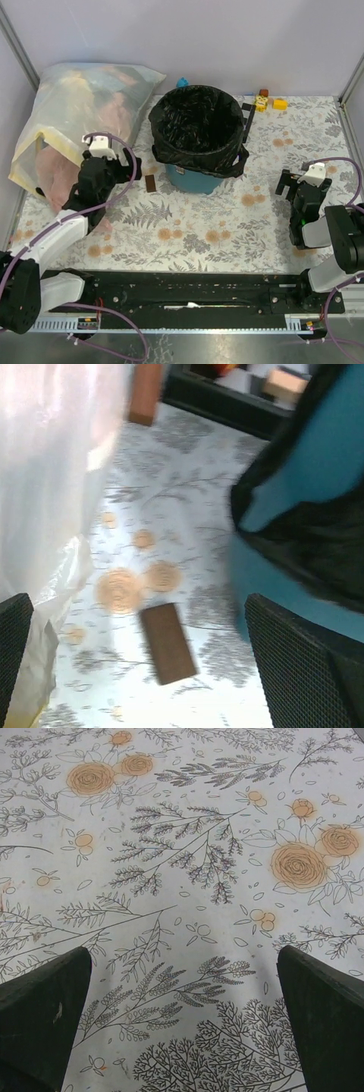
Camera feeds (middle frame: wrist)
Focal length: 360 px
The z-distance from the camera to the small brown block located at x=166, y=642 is 284 mm.
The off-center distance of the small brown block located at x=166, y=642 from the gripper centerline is 19 mm to the right.
